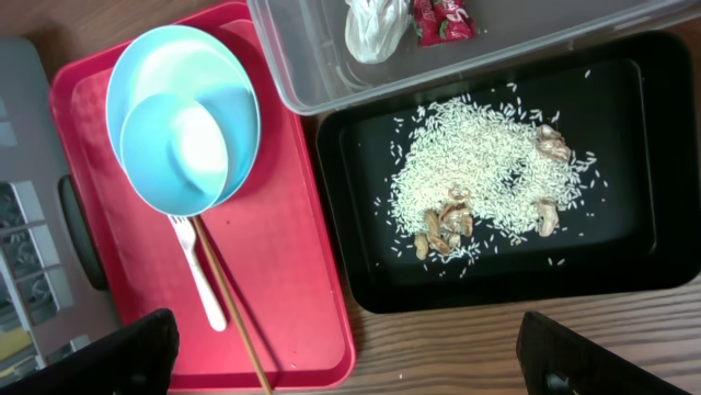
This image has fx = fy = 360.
> If you measured from the camera, would the point at x=311, y=96 or the point at x=387, y=178 be closer?
1. the point at x=311, y=96 2. the point at x=387, y=178
1
> Need the farther of the point at x=570, y=361 and the point at x=495, y=116 from the camera.
1. the point at x=495, y=116 2. the point at x=570, y=361
1
> Estimate the real-world distance between the point at x=387, y=178 and the point at x=311, y=96.
1. 36.3 centimeters 2. 66.2 centimeters 3. 10.9 centimeters 4. 19.9 centimeters
3
> The point at x=495, y=116 and the point at x=570, y=361: distance?
1. 14.5 centimeters 2. 8.0 centimeters 3. 4.4 centimeters 4. 26.4 centimeters
4
> Quick one: depth of the point at x=462, y=239?
1. 12.7 centimeters 2. 20.4 centimeters 3. 32.9 centimeters 4. 53.0 centimeters
3
> Compute the depth of the point at x=85, y=139 in camera coordinates.
1. 17.4 centimeters 2. 42.0 centimeters 3. 27.0 centimeters 4. 11.2 centimeters
2
